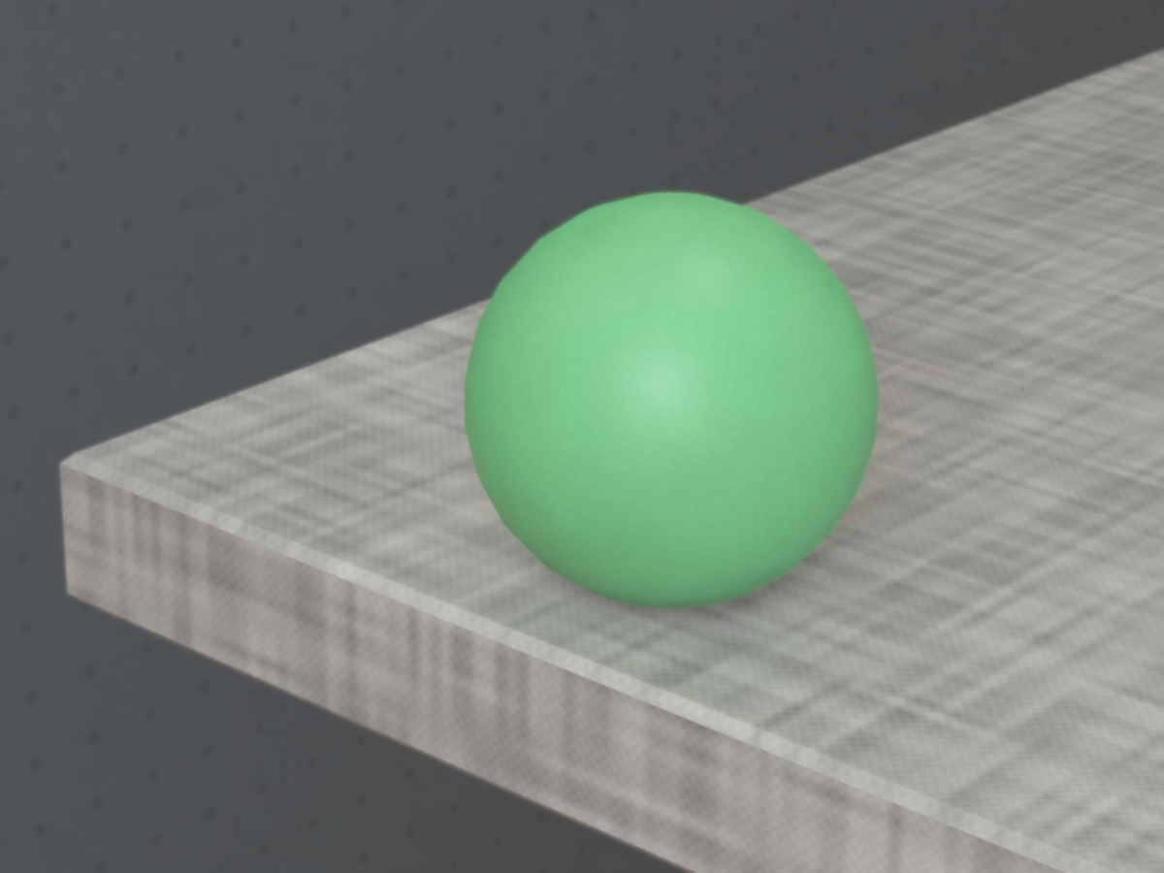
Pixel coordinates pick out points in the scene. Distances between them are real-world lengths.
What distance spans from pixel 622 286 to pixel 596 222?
18 mm

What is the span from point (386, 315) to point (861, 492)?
50.1 centimetres

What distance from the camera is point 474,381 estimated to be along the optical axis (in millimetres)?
494

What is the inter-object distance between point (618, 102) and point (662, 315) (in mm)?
637

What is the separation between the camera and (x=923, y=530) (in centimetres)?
54.1

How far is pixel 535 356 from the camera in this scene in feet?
1.58

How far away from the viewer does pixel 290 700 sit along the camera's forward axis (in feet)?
3.46

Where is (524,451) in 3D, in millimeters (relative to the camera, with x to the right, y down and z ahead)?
(-9, 2, 483)

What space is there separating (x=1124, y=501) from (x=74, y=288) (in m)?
0.46

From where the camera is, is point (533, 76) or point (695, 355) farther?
point (533, 76)

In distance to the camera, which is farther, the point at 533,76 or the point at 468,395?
the point at 533,76

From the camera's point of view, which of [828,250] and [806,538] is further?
[828,250]

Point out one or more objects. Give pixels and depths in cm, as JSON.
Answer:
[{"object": "ball", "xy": [671, 400], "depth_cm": 47.2}]

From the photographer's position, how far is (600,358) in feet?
1.56

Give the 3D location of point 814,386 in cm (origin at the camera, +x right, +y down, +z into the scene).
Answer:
(3.6, -0.8, 48.0)

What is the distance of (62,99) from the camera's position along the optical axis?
91.0cm

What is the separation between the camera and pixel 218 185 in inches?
38.05

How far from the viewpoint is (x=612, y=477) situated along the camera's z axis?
47.6 cm
